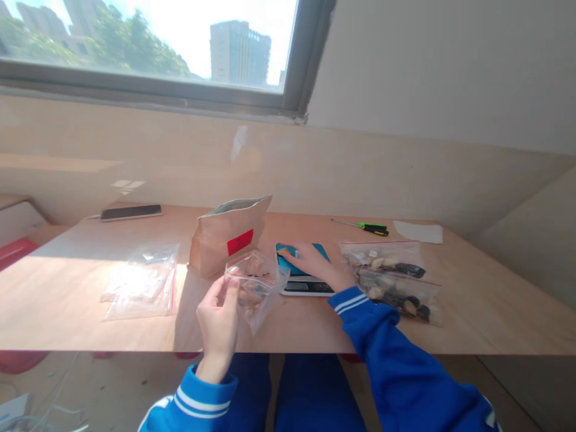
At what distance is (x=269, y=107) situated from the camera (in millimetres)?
490

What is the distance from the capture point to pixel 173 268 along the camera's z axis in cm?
39.7

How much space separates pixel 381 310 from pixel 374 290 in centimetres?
12.8

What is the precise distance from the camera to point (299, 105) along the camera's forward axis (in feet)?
1.607

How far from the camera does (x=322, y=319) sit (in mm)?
366

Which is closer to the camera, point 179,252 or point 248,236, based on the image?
point 248,236

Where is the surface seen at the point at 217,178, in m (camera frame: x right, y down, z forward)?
(-0.276, -0.192, 0.717)

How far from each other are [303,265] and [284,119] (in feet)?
1.617

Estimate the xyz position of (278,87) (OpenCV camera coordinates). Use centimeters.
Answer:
(-2.6, -41.9, 47.2)

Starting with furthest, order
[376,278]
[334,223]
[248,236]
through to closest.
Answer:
[334,223], [376,278], [248,236]

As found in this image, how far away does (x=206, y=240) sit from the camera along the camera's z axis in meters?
0.323

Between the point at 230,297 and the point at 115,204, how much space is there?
671 millimetres

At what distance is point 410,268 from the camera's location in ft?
1.454

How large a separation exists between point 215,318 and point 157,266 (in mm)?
252

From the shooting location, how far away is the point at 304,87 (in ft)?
1.528

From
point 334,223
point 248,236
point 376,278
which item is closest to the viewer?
point 248,236

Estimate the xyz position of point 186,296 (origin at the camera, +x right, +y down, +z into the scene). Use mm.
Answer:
(-198, 209, 353)

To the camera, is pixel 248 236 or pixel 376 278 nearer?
pixel 248 236

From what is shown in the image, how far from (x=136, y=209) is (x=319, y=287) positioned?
0.615 metres

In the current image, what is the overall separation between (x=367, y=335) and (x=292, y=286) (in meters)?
0.171

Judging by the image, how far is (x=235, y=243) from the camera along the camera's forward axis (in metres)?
0.370

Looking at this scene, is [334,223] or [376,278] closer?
[376,278]

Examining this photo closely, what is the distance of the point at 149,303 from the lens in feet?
1.057
